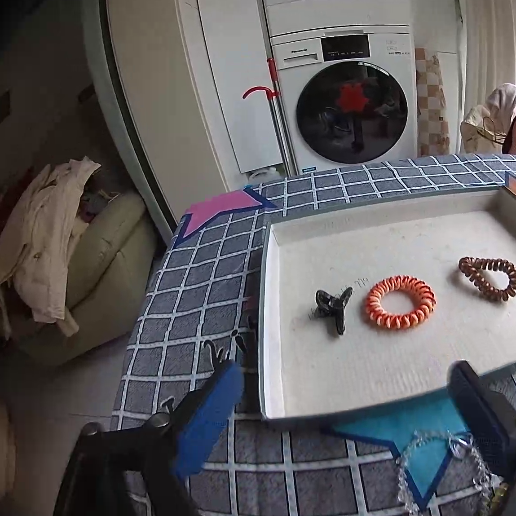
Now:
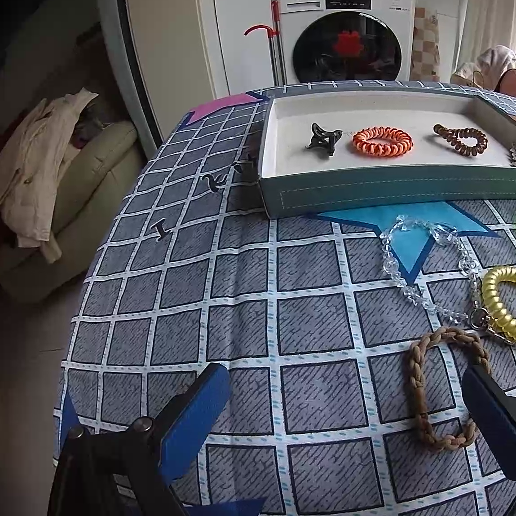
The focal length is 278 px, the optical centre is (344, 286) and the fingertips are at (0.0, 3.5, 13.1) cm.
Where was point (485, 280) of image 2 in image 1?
[496, 492]
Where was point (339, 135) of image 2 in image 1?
[349, 296]
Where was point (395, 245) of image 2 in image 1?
[411, 467]
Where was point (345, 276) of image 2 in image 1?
[361, 506]
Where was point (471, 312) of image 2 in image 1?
out of view
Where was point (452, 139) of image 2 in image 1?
[479, 281]
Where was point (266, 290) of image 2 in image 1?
out of view
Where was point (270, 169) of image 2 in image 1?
[274, 366]
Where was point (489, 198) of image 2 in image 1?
out of view
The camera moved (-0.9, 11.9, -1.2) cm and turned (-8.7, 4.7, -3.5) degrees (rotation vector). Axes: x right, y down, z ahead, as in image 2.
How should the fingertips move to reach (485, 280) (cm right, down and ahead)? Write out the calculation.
Same point in image 1: (496, 492)
Lens distortion: too large to triangulate
Estimated depth: about 14.9 cm
Right of the camera: about 8.3 cm
Down from the camera: about -0.3 cm
From the fingertips = (right, down, depth) - fingertips = (8.3, -0.3, 14.9) - (0.0, 3.5, 13.1) = (8.3, -3.8, 1.8) cm
Is that point where the fingertips would close? no
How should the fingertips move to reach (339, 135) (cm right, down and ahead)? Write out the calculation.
Same point in image 1: (349, 296)
Lens distortion: too large to triangulate
Estimated depth: about 24.3 cm
Right of the camera: about -0.5 cm
Down from the camera: about -14.7 cm
From the fingertips = (right, down, depth) - fingertips = (-0.5, -14.7, 24.3) - (0.0, 3.5, 13.1) = (-0.5, -18.2, 11.2) cm
Is that point where the fingertips would close? no
